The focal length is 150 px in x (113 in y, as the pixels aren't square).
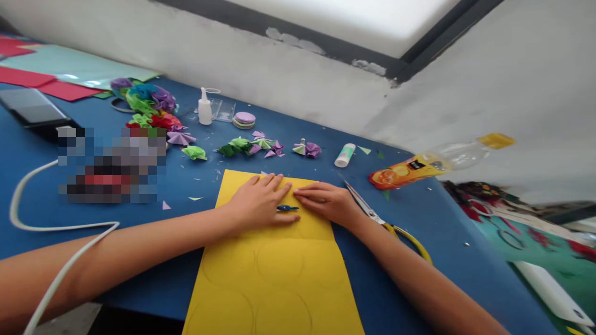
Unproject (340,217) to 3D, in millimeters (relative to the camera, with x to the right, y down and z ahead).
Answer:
(63, 107, 271)

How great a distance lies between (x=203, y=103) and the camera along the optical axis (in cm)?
28.0

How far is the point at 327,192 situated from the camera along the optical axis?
27.2 cm

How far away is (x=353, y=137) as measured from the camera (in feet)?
1.887

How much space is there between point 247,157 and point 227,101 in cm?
27.9

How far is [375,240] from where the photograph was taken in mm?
267

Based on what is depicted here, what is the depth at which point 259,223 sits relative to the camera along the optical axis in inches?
8.40

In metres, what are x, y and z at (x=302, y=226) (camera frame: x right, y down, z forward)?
(0.004, 0.134, 0.271)

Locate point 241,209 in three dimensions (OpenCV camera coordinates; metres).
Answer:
(-0.080, 0.079, 0.199)

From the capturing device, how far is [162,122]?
0.792ft

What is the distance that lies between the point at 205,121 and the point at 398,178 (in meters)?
0.471

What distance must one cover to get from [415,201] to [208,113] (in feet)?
1.962

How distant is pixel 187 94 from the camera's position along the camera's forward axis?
1.209 feet

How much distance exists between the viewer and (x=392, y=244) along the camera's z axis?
267mm

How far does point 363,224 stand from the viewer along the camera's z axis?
0.881ft

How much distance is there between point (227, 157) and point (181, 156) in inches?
3.54

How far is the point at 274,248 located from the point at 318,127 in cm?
46.9

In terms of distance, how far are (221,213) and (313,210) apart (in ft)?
0.553
